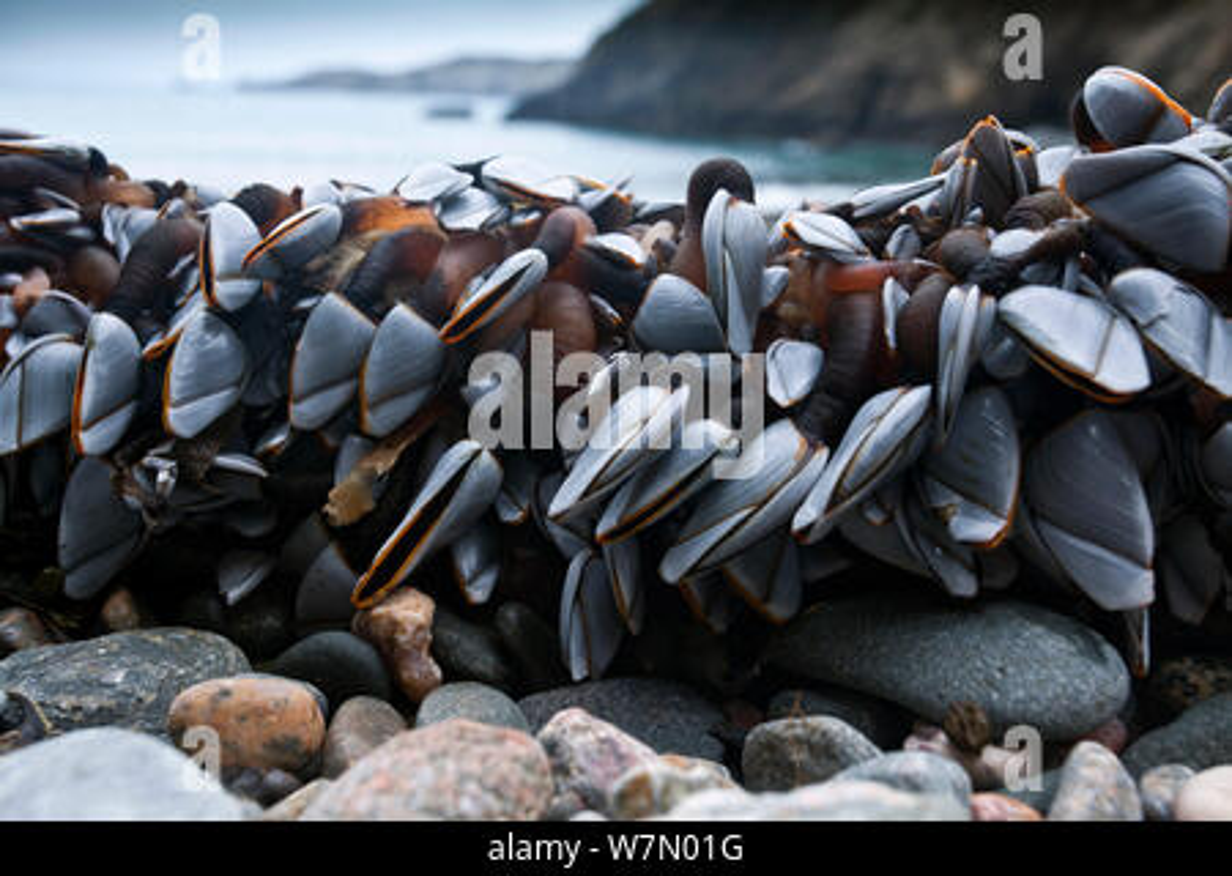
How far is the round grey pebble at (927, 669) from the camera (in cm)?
20.0
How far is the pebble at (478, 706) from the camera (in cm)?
20.2
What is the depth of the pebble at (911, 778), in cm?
15.9
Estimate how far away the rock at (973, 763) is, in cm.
18.7
